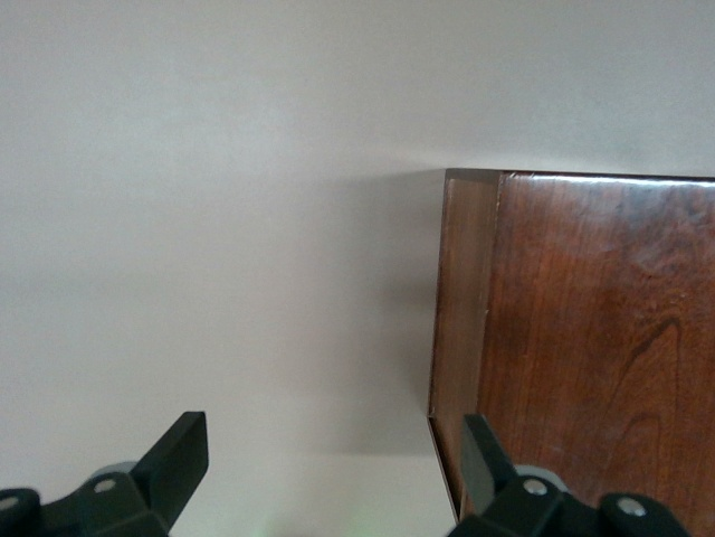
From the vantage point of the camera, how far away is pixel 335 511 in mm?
649

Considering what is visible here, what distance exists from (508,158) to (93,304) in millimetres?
570

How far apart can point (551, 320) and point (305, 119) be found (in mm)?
357

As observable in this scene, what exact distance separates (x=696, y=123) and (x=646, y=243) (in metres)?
0.304

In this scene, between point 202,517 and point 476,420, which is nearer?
point 476,420

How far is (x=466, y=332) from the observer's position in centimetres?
41.5

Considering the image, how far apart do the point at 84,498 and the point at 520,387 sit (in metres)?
0.342

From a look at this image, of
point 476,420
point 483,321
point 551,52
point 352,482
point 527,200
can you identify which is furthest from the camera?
point 352,482

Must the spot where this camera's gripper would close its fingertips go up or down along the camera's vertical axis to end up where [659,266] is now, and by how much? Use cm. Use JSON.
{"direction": "up", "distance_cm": 6.8}

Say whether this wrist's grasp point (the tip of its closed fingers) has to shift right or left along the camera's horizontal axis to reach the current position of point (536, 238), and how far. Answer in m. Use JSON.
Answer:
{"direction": "right", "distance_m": 0.150}

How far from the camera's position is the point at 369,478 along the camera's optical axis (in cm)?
63.6

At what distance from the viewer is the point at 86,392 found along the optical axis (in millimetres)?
599

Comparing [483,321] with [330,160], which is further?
[330,160]

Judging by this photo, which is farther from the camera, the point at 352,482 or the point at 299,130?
the point at 352,482

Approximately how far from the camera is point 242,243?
554 millimetres

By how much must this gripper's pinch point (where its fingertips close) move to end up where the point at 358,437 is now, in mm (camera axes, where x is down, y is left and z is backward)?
(174, -6, -456)

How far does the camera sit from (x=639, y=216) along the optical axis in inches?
13.34

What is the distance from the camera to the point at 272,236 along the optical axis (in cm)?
55.3

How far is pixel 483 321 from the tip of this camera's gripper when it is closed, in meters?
0.229

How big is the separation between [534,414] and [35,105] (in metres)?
0.645

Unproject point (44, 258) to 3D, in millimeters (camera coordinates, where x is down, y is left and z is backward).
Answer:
(-19, 410, -555)

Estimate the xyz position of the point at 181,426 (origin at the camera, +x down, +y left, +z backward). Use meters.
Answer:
(0.048, 0.057, -0.136)

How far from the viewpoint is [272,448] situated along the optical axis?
2.043ft

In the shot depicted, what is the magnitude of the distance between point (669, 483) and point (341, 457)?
39.6cm

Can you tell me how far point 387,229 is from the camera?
552 mm

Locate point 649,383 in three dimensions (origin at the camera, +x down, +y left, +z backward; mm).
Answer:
(95, -251, -373)

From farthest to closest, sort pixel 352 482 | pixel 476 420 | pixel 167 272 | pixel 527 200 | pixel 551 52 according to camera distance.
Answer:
pixel 352 482, pixel 167 272, pixel 551 52, pixel 527 200, pixel 476 420
